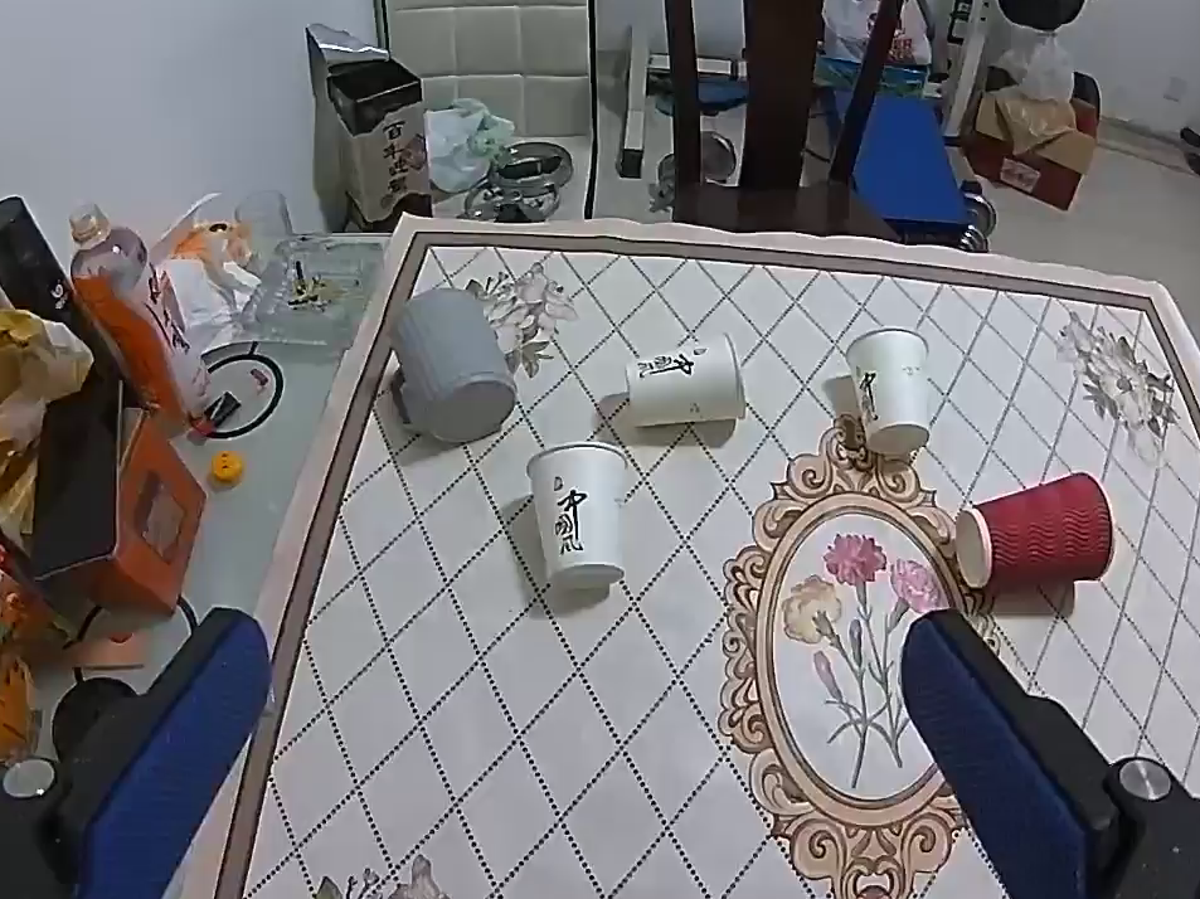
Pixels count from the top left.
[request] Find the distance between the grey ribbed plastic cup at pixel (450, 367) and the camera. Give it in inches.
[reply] Roughly 23.4 in.
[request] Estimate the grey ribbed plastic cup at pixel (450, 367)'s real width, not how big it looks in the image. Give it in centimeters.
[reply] Roughly 8.7 cm.
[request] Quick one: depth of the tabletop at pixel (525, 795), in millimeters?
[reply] Roughly 451 mm.
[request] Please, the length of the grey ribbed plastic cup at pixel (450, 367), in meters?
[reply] Roughly 0.130 m.
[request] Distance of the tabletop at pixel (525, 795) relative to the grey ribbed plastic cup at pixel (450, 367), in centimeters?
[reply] Roughly 32.1 cm.
